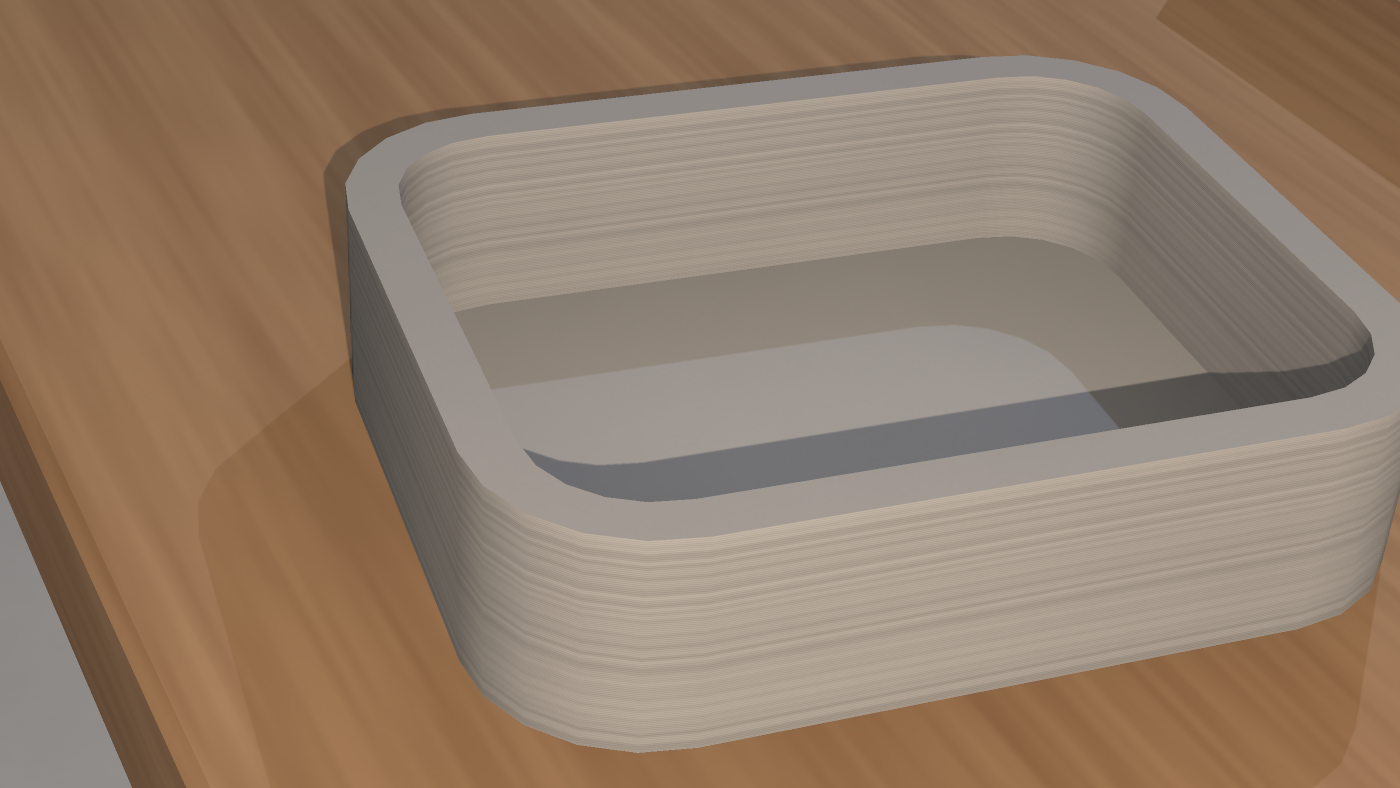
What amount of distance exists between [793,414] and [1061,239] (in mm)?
67

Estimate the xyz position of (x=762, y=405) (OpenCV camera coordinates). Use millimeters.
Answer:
(9, 2, 338)

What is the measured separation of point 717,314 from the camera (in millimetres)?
357

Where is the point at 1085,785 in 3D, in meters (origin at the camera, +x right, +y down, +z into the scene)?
(0.045, 0.046, 0.280)

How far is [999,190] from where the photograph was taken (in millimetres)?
376

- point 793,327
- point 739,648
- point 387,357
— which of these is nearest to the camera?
point 739,648

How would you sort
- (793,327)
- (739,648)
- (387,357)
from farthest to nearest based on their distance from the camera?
(793,327), (387,357), (739,648)

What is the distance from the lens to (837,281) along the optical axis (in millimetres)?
367

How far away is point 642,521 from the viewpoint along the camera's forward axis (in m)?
0.267

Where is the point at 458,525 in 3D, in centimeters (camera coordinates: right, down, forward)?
(-2.8, 1.5, 28.2)

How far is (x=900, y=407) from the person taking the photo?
1.112 ft

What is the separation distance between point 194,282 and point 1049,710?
0.149 metres

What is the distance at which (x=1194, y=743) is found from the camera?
0.943 feet

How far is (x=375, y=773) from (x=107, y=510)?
63 mm

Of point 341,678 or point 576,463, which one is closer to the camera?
point 341,678

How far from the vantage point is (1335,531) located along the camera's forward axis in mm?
299

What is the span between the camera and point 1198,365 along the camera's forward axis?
0.352 m

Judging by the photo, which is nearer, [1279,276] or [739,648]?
[739,648]

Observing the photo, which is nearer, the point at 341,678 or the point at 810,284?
the point at 341,678

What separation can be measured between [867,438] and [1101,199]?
6.6cm

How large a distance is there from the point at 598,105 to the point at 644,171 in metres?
0.012

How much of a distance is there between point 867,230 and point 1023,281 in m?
0.025

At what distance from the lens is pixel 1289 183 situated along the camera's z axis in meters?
0.407
